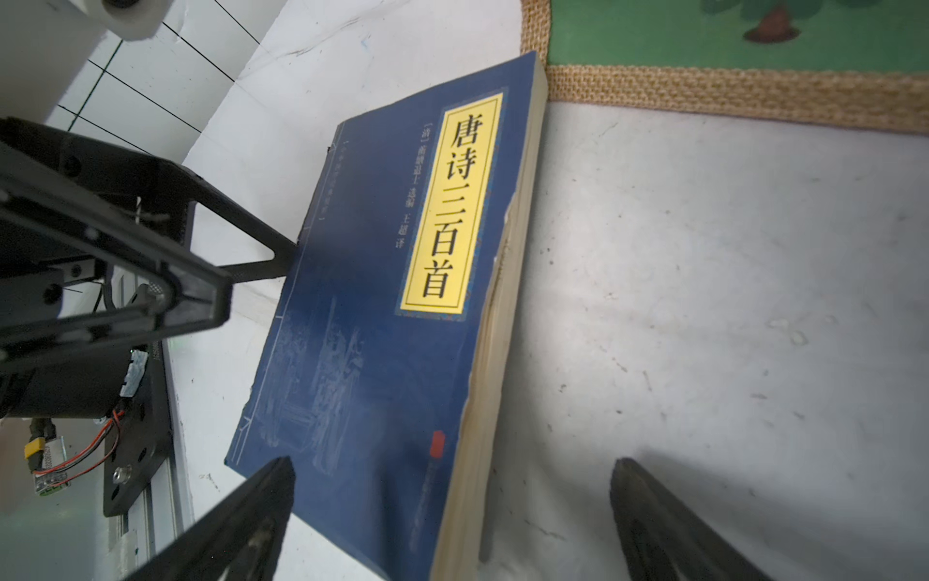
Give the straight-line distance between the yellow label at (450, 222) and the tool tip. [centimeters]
Roughly 8.3 cm.

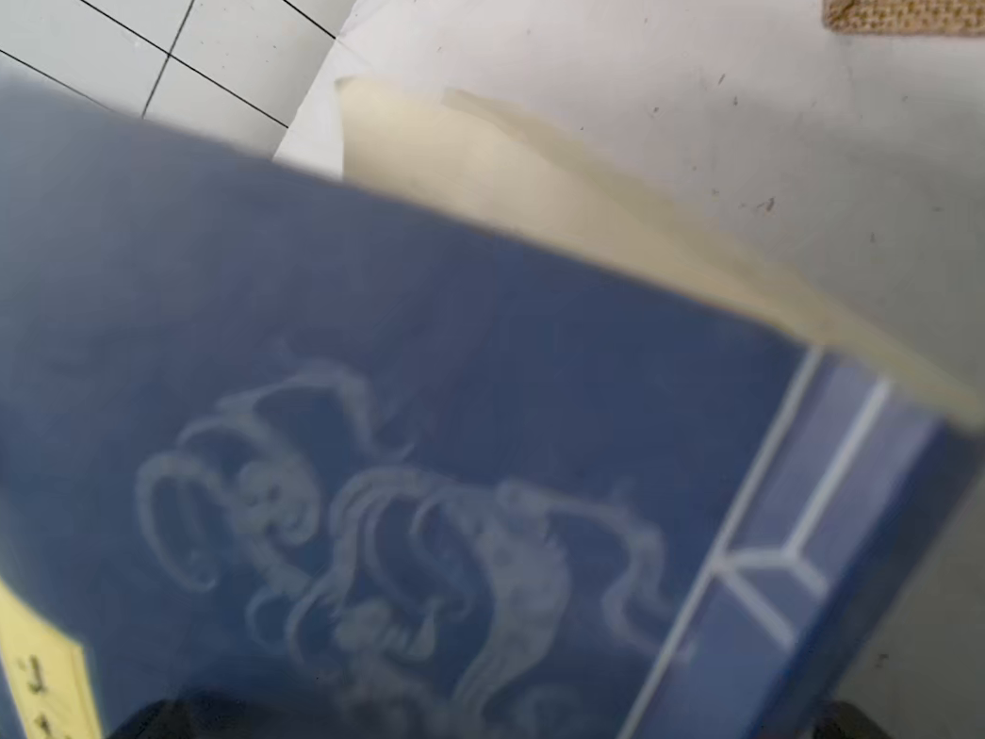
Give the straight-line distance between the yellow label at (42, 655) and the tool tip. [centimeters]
Roughly 7.4 cm.

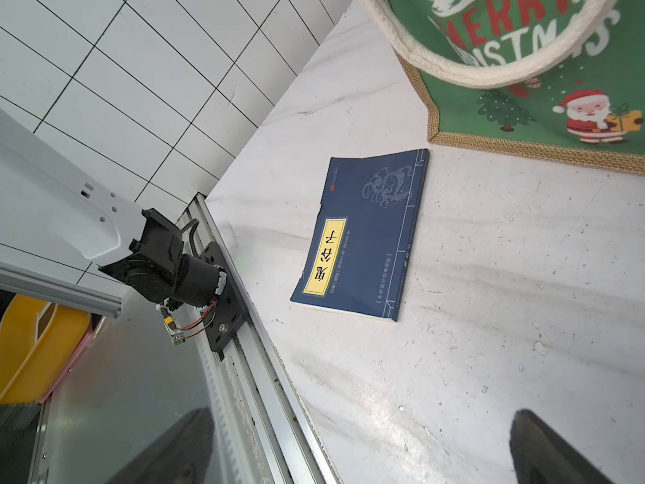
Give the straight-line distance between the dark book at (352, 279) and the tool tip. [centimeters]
Roughly 23.1 cm.

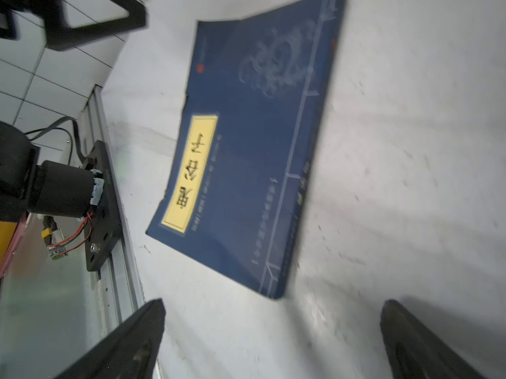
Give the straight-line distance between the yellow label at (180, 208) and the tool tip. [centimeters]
Roughly 11.9 cm.

